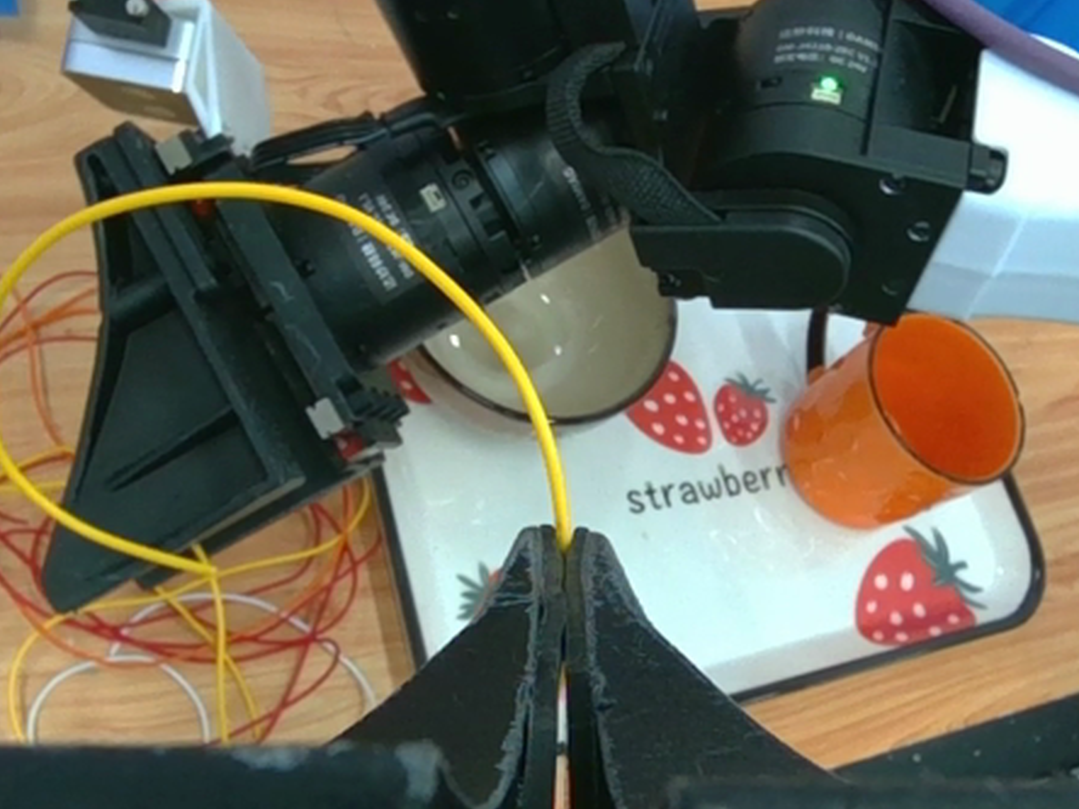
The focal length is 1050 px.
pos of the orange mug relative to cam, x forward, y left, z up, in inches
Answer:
[19.5, -5.6, -1.1]
